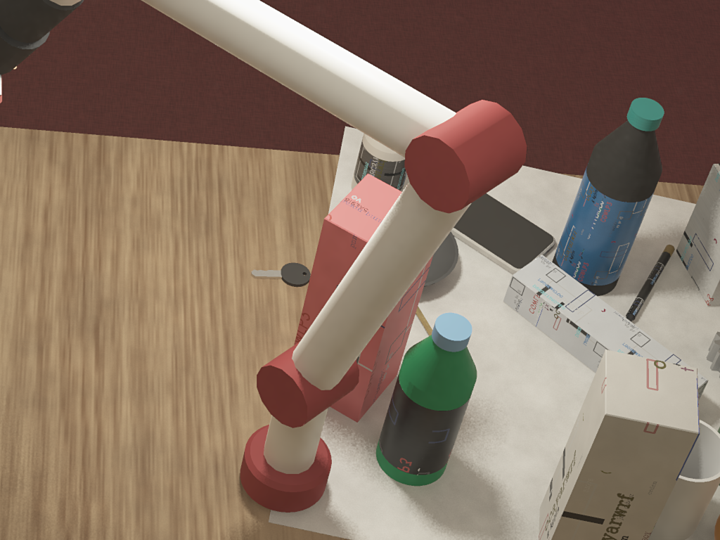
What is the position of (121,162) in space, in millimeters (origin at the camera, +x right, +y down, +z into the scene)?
(-226, -102, 1770)

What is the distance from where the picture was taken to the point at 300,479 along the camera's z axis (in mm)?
1496

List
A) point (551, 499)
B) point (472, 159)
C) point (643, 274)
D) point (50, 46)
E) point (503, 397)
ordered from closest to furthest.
point (472, 159) < point (551, 499) < point (503, 397) < point (643, 274) < point (50, 46)

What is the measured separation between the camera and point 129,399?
1.568 metres

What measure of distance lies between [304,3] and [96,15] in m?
0.383

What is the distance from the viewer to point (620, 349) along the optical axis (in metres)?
1.666

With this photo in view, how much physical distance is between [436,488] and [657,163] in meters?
0.359

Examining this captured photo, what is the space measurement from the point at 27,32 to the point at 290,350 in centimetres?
32.8

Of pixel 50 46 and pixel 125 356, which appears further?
pixel 50 46

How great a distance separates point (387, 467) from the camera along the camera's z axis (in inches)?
61.27

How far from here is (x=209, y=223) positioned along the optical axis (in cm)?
173.4

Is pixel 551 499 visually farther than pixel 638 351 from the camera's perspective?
No

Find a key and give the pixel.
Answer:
[287, 274]

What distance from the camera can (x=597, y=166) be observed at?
5.474 ft

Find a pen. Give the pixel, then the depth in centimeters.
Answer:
[650,283], 177.5 centimeters

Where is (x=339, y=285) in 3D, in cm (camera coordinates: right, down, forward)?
(-1.5, 1.1, 135.0)

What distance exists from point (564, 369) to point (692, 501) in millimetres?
208

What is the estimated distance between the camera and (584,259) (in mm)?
1730

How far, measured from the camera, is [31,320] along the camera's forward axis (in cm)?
160.9
